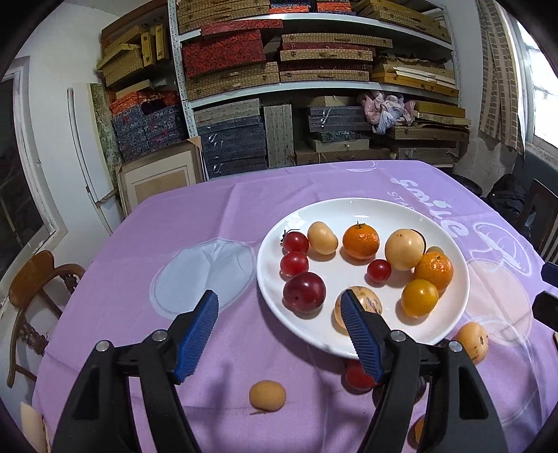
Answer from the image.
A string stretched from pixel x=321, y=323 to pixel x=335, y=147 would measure 48.2 inches.
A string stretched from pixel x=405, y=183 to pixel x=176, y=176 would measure 46.9 inches.
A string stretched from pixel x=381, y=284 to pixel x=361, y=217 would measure 5.2 inches.
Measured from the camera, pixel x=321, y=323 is 7.7 inches away.
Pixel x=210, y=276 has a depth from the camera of 11.2 inches.
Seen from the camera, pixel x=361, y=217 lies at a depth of 12.8 inches.
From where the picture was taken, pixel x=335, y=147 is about 47.2 inches away.
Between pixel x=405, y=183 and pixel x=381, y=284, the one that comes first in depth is pixel x=381, y=284.
